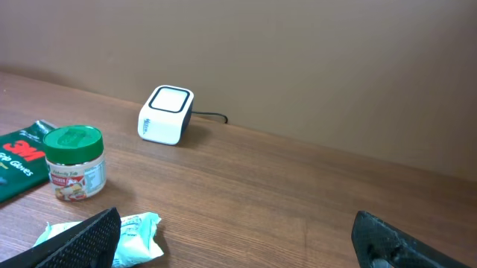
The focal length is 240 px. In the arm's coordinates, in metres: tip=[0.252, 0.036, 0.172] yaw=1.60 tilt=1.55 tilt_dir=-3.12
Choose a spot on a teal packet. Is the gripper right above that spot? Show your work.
Teal packet: at (138, 249)
Spot straight below the gripper: below the image
Gap right in the image ~ -0.071 m
Gap up in the image ~ 0.093 m
Image right, in the arm's axes = (cos(yaw), sin(yaw)) = (cos(1.60), sin(1.60)) = (-0.029, 1.000)
Image up, in the arm's axes = (-sin(yaw), cos(yaw)) = (-1.000, -0.029)
Move = gap right * image right + gap up * image up = -0.071 * (-0.029, 1.000) + 0.093 * (-1.000, -0.029) = (-0.091, -0.074) m
New position = tip + move = (0.252, 0.036) + (-0.091, -0.074) = (0.161, -0.038) m
Length of the move = sqrt((-0.091)**2 + (-0.074)**2) = 0.117 m
Lined up (within 0.02 m)? 0.117 >= 0.02, so no
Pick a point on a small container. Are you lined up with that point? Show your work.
Small container: at (73, 141)
Spot straight below the gripper: below the image
Gap right in the image ~ -0.190 m
Gap up in the image ~ 0.197 m
Image right, in the arm's axes = (cos(yaw), sin(yaw)) = (cos(1.60), sin(1.60)) = (-0.029, 1.000)
Image up, in the arm's axes = (-sin(yaw), cos(yaw)) = (-1.000, -0.029)
Move = gap right * image right + gap up * image up = -0.190 * (-0.029, 1.000) + 0.197 * (-1.000, -0.029) = (-0.191, -0.196) m
New position = tip + move = (0.252, 0.036) + (-0.191, -0.196) = (0.061, -0.160) m
Length of the move = sqrt((-0.191)**2 + (-0.196)**2) = 0.274 m
Lined up (within 0.02 m)? 0.274 >= 0.02, so no
